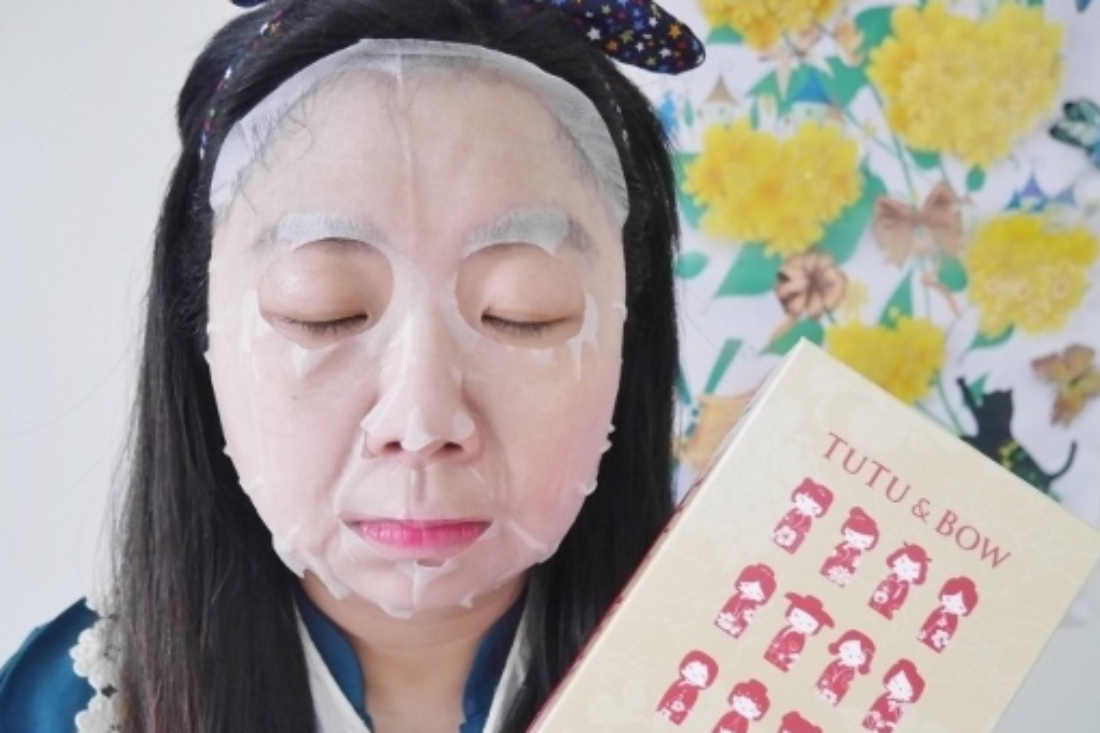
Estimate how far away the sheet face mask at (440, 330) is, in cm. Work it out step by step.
Endpoints: (408, 40), (408, 621)
Physical size ≈ 19.3 cm
Size in pixels = 621 − 40 = 581 px
Focal length ≈ 1090 px
Depth = focal length × physical size / size in pixels = 1090 × 19.3 / 581 = 36.2 cm
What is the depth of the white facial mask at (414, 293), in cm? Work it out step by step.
Endpoints: (407, 40), (407, 619)
Physical size ≈ 19.2 cm
Size in pixels = 619 − 40 = 579 px
Depth = focal length × physical size / size in pixels = 1090 × 19.2 / 579 = 36.1 cm
